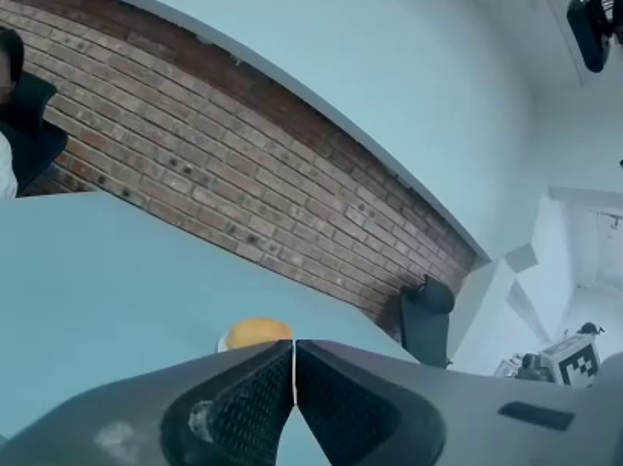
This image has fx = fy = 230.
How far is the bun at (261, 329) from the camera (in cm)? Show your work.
True size ≈ 9.0 cm
Endpoints: (227, 336), (289, 325)
Size in pixels = √((289 − 227)² + (336 − 325)²) = 63 px
Distance from the camera = focal length × true size / size in pixels = 230 × 9.0 / 63 = 32.9 cm
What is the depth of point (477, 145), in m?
1.08
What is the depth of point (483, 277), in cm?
133.1
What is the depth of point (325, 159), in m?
0.95
